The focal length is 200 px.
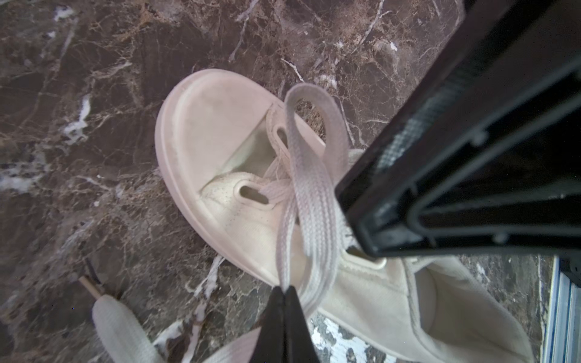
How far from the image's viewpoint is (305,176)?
9.2 centimetres

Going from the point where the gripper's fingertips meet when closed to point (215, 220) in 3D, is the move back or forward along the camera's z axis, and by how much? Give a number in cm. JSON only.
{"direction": "forward", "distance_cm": 1.8}

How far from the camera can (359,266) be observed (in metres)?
0.101

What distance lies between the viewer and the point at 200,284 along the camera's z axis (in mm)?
142

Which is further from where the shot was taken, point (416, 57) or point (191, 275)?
point (416, 57)

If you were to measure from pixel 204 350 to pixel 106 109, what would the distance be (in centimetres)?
16.6

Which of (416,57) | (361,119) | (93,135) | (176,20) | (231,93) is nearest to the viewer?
(231,93)

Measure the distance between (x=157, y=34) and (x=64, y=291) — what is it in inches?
6.78

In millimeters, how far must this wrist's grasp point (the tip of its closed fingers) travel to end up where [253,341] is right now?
52

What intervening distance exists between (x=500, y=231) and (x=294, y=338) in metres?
0.062

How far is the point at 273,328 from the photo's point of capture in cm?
6.9

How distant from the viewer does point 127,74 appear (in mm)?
145

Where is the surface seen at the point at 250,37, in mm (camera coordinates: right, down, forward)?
(-28, -119, 180)

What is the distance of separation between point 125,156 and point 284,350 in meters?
0.146

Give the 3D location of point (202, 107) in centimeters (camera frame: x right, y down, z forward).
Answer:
(-4.2, -3.6, 10.7)

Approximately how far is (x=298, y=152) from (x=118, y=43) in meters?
0.157

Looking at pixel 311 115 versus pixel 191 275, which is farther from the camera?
pixel 311 115

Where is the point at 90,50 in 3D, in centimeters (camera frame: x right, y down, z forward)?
(-13.2, -8.4, 13.9)

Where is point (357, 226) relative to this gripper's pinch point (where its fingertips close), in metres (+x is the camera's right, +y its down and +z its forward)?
(0.021, -0.040, -0.040)

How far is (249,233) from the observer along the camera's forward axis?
115 mm

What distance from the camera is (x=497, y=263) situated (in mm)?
248

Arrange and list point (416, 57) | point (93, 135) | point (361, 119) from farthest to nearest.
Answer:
point (416, 57) > point (361, 119) > point (93, 135)

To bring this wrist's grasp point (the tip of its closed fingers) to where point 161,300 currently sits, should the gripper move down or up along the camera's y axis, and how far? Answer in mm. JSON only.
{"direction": "down", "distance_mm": 23}

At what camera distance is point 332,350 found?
16.6cm

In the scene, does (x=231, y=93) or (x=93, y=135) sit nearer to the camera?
(x=231, y=93)

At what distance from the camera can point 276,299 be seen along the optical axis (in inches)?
3.27

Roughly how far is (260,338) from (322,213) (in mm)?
49
